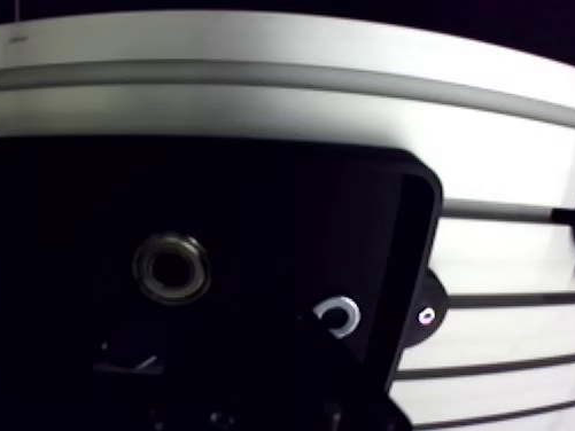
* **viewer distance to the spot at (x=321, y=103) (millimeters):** 165
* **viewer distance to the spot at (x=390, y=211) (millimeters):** 180
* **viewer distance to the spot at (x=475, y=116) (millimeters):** 171
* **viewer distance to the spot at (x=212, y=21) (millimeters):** 149
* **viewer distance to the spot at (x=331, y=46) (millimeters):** 156
